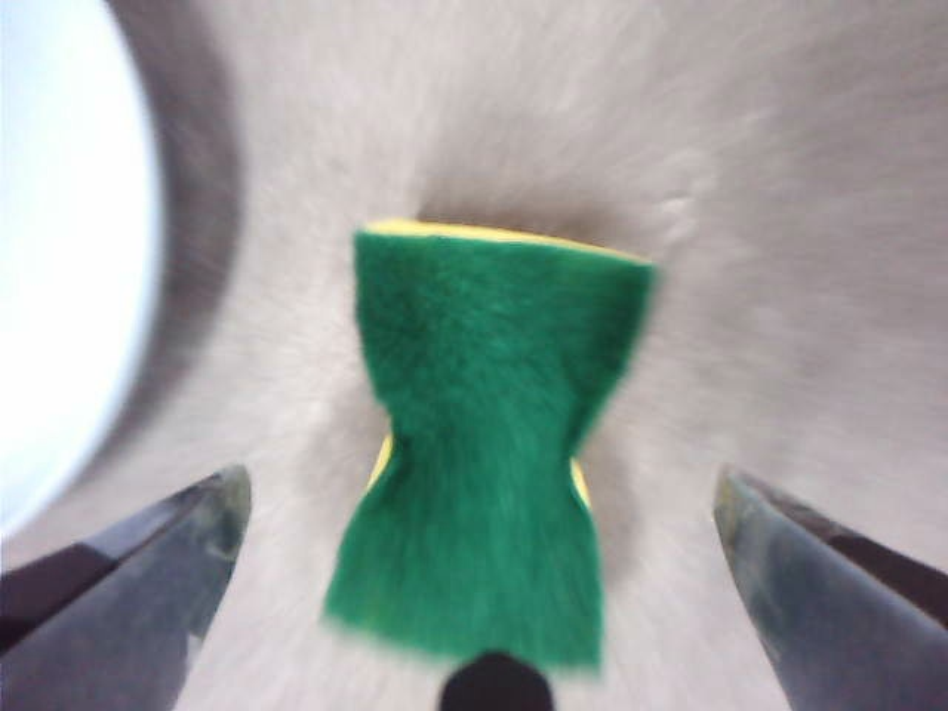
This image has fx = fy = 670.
[request] What is the remaining forward travel for the fingers to reach the sponge at <483, 443> (mm)? Number only.
[reply] 17
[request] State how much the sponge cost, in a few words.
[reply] Can't tell from the photo.
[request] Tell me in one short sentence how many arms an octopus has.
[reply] An octopus has eight arms.
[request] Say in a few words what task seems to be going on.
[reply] Picking up a sponge.
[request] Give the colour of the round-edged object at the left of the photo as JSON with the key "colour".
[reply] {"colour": "white"}
